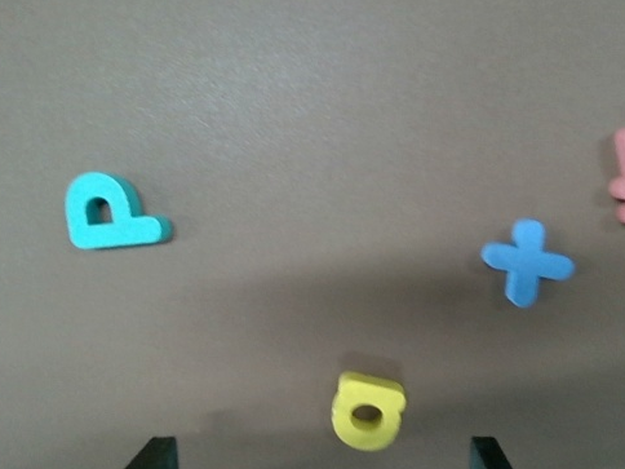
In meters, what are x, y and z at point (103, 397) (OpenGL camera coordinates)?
(-0.077, -0.060, -0.189)

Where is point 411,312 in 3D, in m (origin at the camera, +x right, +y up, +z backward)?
(0.036, -0.028, -0.177)

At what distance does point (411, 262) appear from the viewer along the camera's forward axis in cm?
17.6

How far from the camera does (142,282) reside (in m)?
0.184

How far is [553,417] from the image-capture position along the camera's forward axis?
0.577ft

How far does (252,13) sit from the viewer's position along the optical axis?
0.568 feet

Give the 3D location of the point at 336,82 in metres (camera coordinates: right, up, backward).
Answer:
(0.008, 0.052, -0.173)

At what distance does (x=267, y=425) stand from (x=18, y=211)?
0.117 meters

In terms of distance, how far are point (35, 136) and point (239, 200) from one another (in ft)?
0.242

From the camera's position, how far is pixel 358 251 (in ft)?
0.580

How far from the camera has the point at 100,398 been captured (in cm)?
18.9

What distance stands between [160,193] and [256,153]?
36 mm

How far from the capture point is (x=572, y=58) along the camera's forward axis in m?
0.165

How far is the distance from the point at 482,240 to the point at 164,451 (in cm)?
12.2

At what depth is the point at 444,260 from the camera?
0.174 m

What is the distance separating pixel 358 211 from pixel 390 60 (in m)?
0.052

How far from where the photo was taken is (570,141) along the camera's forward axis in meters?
0.167

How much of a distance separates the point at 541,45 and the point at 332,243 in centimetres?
9.8
